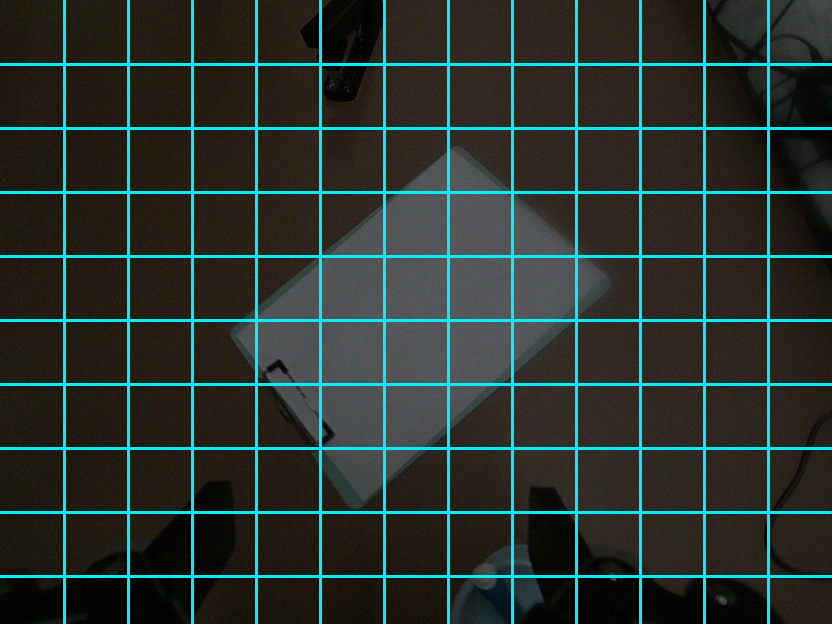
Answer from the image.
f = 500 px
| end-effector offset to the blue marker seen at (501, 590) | Right 65 millimetres, down 137 millimetres, forward 144 millimetres. |
